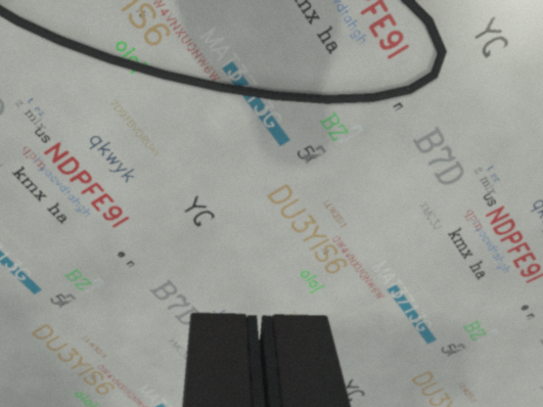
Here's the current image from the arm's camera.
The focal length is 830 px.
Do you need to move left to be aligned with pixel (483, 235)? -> no
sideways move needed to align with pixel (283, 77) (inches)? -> That's 1.2 in right.
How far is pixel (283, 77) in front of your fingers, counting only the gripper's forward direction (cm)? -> 25.3 cm forward.
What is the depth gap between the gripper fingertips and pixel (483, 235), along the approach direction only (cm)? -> It's 25.4 cm.
